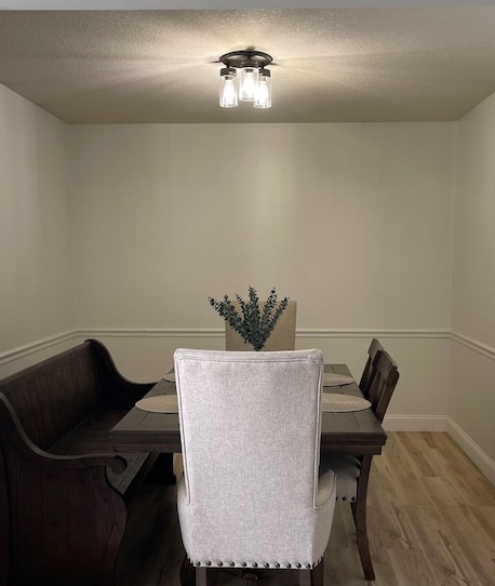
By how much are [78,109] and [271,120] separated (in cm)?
142

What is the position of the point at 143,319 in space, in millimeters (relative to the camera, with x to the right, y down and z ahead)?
(-852, 216, 4339)

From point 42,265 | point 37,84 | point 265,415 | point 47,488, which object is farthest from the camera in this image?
point 42,265

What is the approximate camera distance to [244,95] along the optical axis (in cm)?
264

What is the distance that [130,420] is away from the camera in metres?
2.16

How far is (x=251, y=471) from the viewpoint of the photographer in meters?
1.71

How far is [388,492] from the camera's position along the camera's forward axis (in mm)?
3165

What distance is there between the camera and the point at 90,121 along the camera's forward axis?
4.10 metres

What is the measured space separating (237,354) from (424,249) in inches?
116

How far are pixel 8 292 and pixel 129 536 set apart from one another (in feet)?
5.25

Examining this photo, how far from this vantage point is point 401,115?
12.6 feet

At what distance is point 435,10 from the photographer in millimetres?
2071

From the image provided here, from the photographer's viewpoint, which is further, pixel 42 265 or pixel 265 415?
pixel 42 265

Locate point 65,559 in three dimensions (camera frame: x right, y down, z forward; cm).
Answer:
(-72, 105, 212)

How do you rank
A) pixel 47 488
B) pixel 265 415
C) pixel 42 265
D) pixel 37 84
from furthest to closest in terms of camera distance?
1. pixel 42 265
2. pixel 37 84
3. pixel 47 488
4. pixel 265 415

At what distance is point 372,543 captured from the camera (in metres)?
2.61

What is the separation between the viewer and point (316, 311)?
424 cm

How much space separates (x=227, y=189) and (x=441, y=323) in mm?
2025

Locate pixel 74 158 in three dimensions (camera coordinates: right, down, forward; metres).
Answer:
(-1.39, -1.08, 4.25)

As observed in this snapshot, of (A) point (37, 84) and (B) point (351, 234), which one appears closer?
(A) point (37, 84)

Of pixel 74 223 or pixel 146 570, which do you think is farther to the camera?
pixel 74 223

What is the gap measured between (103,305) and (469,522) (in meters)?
3.04

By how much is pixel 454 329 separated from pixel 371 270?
0.79 m
